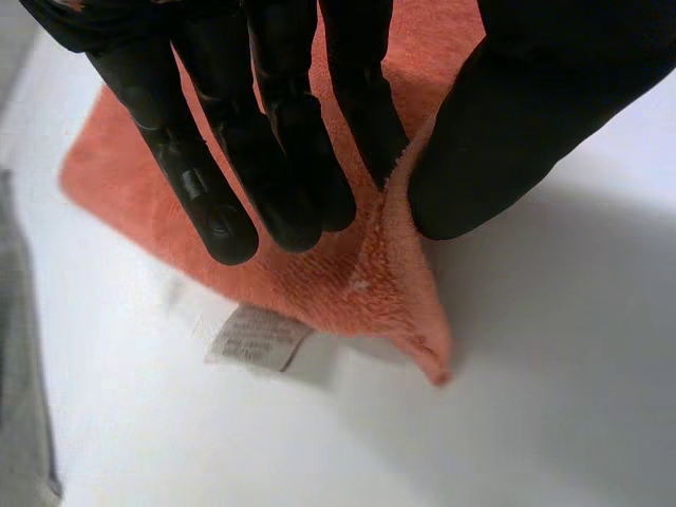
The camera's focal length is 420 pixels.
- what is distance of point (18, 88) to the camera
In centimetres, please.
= 55.6
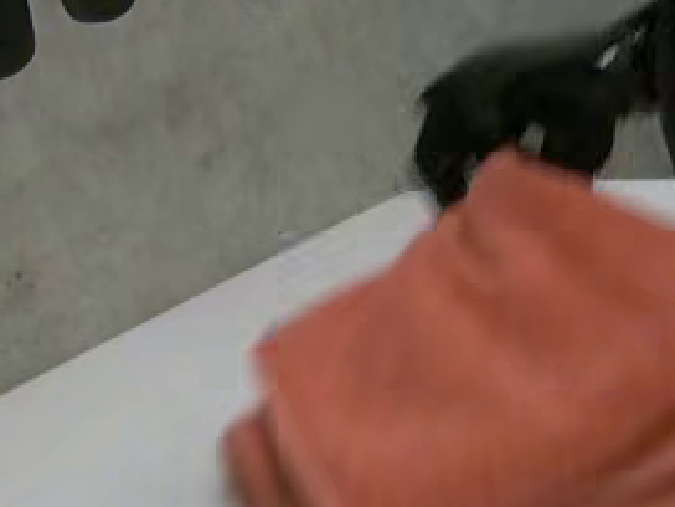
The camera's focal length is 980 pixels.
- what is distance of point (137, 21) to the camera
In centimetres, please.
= 79.4
